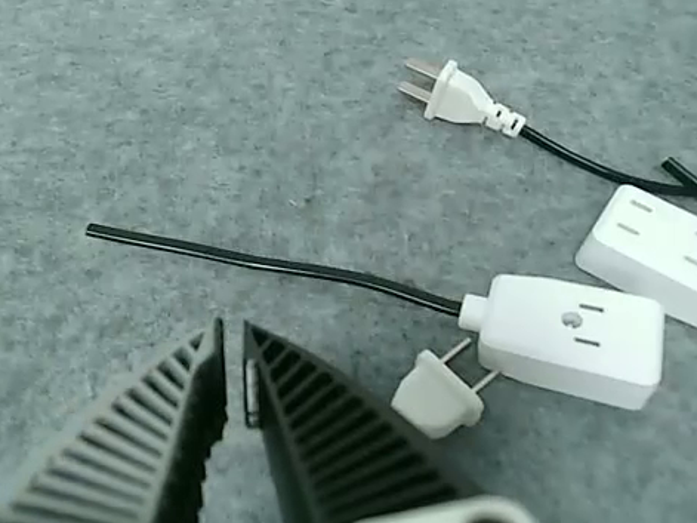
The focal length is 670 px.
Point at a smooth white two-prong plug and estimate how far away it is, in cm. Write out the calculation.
Location: (434, 399)
Edge pixels: (414, 364), (483, 410)
Span in pixels = √((483 − 414)² + (410 − 364)²) = 83 px
Physical span ≈ 2.3 cm
Distance from the camera = focal length × physical span / span in pixels = 670 × 2.3 / 83 = 18.6 cm
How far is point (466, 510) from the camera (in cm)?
7.5
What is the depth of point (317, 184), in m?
0.260
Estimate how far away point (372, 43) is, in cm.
31.1
